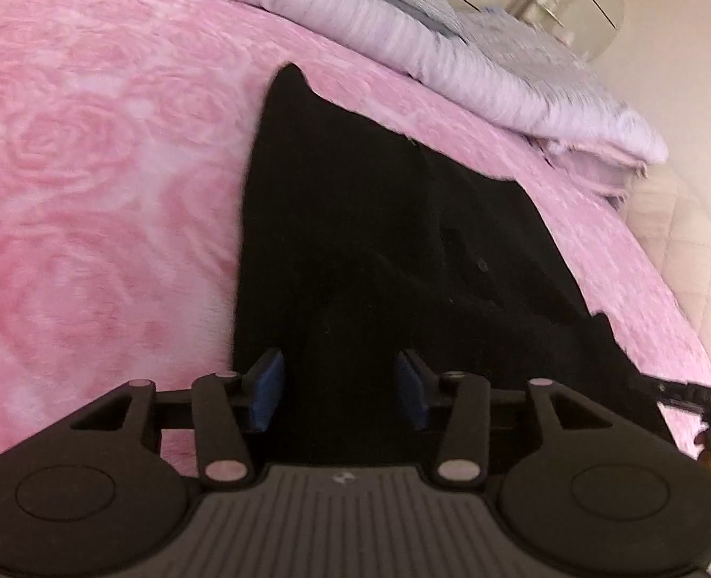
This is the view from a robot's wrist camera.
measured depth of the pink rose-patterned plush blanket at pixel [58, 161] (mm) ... 174
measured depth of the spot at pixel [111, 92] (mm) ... 236
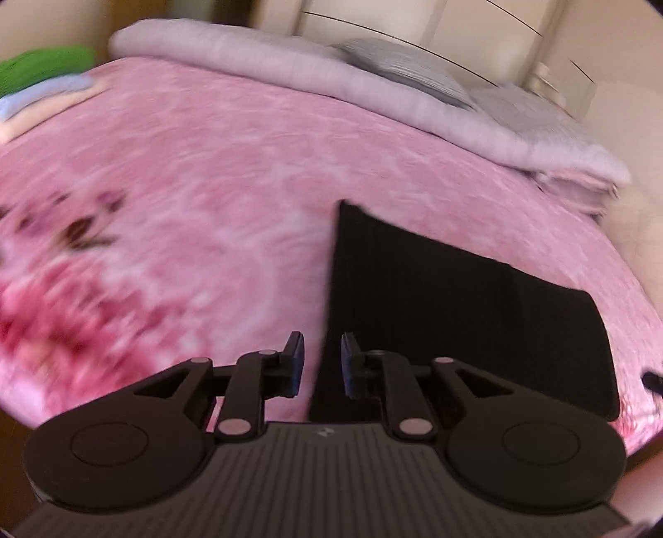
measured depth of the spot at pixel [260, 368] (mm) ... 90
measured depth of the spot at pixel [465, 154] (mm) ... 783
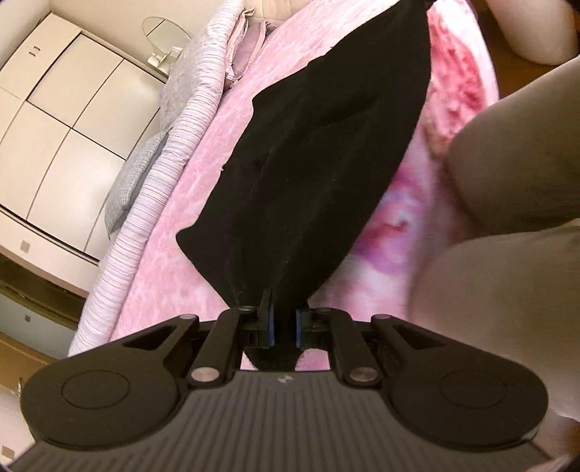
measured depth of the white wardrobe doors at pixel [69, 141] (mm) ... 1453
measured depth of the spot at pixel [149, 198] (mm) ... 809
